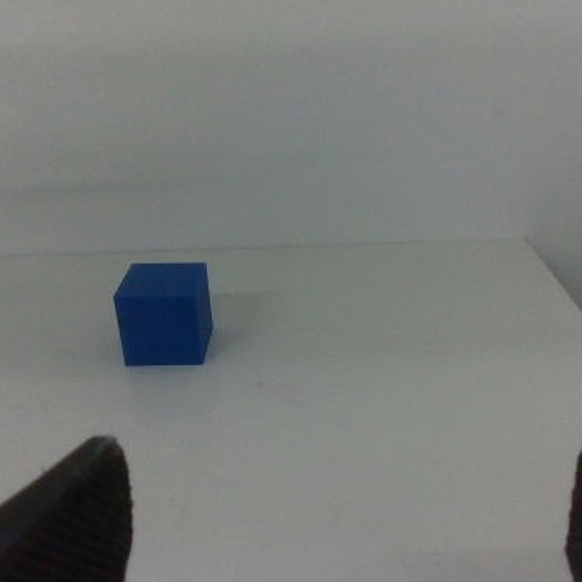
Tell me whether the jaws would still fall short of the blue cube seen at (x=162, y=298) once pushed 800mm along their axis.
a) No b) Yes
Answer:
a) No
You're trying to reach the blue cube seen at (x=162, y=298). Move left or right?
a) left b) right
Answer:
a) left
